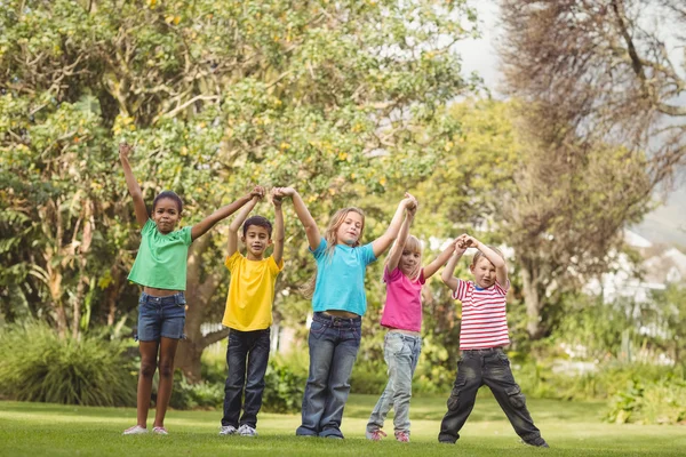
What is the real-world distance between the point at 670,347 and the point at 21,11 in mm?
19518

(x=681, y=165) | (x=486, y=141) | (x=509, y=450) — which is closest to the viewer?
(x=509, y=450)

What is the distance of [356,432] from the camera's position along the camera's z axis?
19379 millimetres

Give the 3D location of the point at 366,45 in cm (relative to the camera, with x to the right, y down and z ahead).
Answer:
(35, -271, 2678)

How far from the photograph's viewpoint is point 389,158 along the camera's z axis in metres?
25.9

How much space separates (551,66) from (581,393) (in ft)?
30.6

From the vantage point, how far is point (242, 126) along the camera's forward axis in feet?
82.1

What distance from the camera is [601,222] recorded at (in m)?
36.6

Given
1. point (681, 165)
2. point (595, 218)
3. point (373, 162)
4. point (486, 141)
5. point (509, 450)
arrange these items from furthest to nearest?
point (486, 141) → point (595, 218) → point (681, 165) → point (373, 162) → point (509, 450)

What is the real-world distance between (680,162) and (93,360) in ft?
36.9

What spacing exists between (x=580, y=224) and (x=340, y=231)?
28490 millimetres

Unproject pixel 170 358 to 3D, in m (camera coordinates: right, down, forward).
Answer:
(-1.19, 0.89, 12.48)

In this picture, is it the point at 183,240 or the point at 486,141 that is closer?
the point at 183,240

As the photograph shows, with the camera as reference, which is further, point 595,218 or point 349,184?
point 595,218

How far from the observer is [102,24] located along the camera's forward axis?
2529 cm

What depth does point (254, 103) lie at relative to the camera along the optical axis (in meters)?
25.0

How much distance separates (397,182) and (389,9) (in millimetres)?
2701

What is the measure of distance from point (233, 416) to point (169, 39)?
13.6m

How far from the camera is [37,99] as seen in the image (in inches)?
1011

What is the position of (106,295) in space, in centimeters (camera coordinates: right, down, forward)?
(-372, 105, 2854)

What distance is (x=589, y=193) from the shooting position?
120 ft

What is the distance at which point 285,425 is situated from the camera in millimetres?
21260

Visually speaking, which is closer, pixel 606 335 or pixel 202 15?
pixel 202 15
